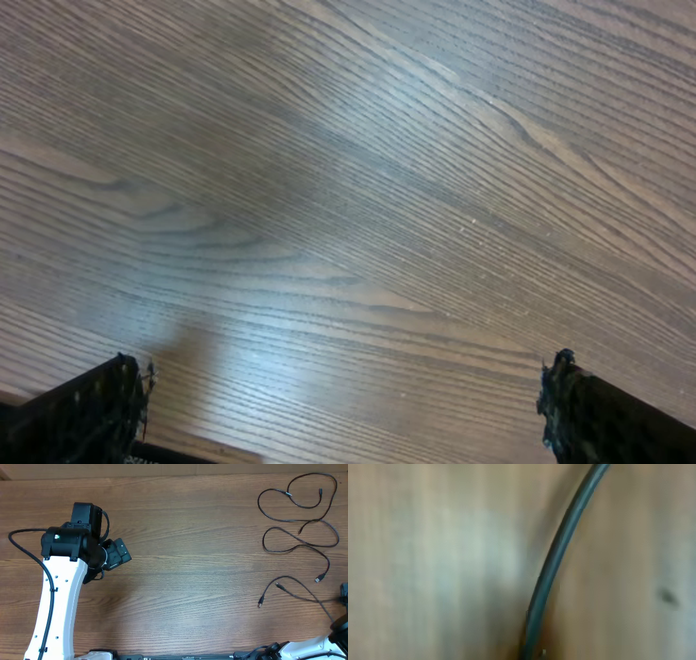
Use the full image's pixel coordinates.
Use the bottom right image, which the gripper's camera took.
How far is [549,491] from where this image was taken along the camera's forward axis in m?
0.094

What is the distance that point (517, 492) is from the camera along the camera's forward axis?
0.313 ft

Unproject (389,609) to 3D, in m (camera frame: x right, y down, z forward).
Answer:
(-0.041, 0.015, 0.106)

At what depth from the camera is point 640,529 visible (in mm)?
92

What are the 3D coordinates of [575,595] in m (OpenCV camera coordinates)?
(0.015, 0.009, 0.097)

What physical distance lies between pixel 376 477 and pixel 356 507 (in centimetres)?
1.1

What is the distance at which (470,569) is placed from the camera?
101 mm

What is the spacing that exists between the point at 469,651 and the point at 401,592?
0.090ft

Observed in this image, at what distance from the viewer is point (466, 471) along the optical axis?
9.7cm

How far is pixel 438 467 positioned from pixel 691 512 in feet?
0.229

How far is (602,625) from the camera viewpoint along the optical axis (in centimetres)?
9.7

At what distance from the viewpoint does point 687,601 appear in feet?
0.306

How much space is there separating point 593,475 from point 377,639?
8.1 centimetres

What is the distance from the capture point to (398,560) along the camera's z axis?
103 millimetres
